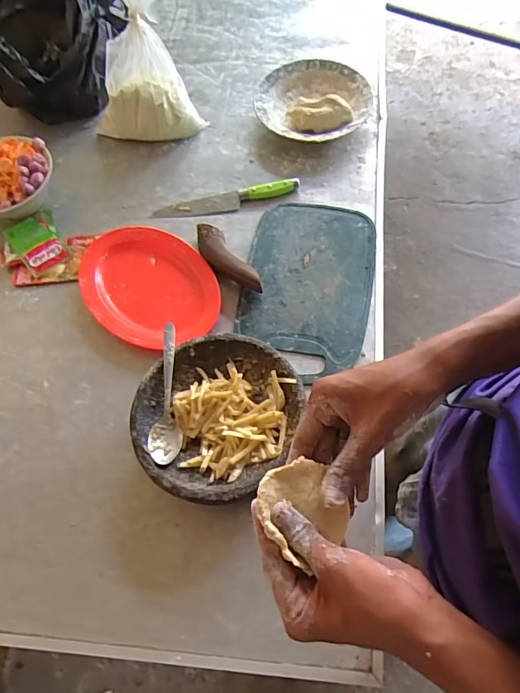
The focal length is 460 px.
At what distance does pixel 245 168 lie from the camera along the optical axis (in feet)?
2.541

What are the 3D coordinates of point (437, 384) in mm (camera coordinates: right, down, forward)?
(129, 28, 327)

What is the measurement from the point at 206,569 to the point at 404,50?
6.841ft

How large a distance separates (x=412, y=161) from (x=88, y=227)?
136.1 cm

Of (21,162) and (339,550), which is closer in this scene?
(339,550)

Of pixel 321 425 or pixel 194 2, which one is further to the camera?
pixel 194 2

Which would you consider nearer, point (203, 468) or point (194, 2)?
point (203, 468)

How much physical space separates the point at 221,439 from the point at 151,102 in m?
0.531

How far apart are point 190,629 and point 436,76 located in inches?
82.72

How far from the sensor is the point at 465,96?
1816 mm

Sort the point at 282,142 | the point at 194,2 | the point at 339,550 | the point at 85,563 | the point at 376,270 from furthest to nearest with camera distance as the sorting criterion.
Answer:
1. the point at 194,2
2. the point at 282,142
3. the point at 376,270
4. the point at 85,563
5. the point at 339,550

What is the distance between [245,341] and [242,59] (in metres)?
0.611

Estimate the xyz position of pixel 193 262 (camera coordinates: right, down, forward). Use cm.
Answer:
(-9.5, -12.1, 67.8)

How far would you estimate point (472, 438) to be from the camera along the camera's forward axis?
358 millimetres

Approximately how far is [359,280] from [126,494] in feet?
1.403

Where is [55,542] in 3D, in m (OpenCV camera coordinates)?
(-0.235, 0.227, 0.544)

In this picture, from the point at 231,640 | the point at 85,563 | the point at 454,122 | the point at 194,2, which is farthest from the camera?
the point at 454,122

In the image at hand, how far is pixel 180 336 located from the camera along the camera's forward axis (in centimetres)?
64.7

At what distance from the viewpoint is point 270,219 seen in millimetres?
724

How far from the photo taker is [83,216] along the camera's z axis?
29.19 inches

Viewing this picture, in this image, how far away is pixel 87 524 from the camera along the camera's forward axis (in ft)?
1.807

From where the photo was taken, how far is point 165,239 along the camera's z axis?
0.697m

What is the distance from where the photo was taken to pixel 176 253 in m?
0.689
